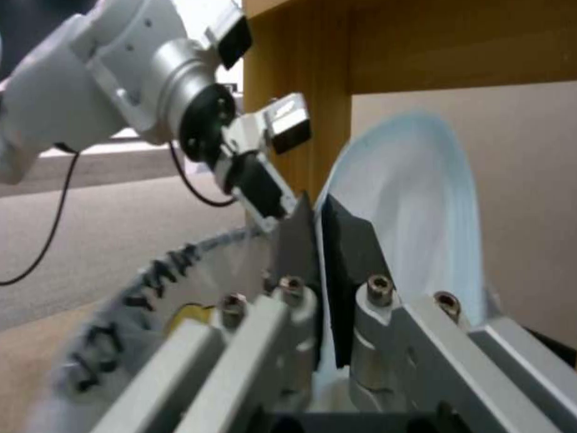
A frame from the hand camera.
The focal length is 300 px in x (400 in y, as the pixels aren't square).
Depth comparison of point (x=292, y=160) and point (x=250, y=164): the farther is point (x=292, y=160).
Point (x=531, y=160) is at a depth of 86.0 cm.
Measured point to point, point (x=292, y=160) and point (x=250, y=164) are 59.7 cm apart.
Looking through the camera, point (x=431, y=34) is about 69.5 cm away.
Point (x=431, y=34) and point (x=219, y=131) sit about 61.0 cm from each other.
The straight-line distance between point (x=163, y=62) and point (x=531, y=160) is 99.1 cm.
